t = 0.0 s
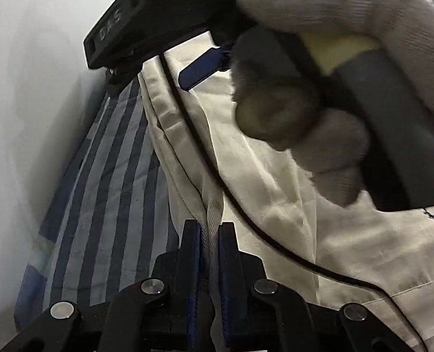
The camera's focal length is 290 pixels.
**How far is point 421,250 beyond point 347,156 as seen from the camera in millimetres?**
105

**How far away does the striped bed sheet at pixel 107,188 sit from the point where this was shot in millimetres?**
231

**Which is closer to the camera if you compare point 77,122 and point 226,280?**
point 226,280

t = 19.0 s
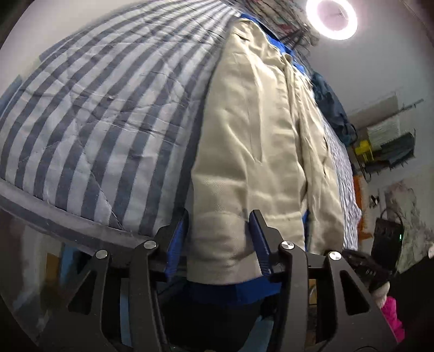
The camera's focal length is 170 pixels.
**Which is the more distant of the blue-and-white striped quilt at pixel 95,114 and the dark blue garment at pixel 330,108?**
dark blue garment

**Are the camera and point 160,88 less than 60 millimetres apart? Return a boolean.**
False

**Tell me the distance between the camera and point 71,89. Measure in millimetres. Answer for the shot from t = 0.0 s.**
282

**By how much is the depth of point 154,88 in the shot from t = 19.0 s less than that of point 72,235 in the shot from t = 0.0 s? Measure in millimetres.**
84

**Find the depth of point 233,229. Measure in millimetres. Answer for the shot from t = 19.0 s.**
102

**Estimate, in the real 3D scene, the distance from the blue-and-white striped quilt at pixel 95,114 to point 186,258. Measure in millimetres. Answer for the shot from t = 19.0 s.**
126

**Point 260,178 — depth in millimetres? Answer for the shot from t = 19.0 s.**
146

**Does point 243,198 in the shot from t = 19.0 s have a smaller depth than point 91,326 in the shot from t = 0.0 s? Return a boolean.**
False

